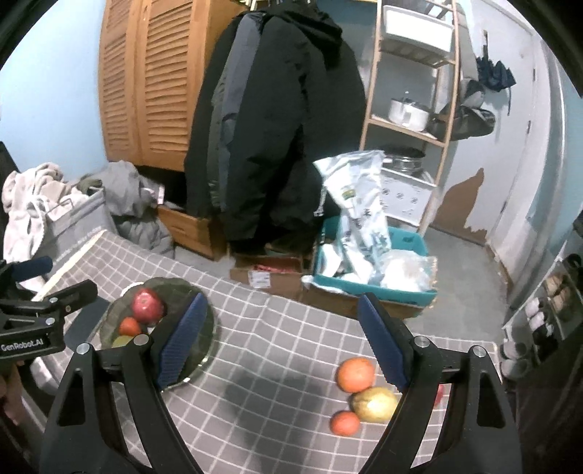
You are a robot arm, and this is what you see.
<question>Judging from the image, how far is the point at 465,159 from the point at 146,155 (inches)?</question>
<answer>Close to 74.7 inches.</answer>
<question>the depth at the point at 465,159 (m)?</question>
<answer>Maybe 1.099 metres.</answer>
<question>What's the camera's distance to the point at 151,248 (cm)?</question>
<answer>Roughly 91.8 centimetres from the viewpoint.</answer>
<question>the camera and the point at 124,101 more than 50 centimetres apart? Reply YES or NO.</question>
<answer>YES</answer>
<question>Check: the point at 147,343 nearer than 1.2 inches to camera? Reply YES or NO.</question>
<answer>NO</answer>
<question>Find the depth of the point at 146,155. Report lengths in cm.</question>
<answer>Close to 81.8 centimetres.</answer>
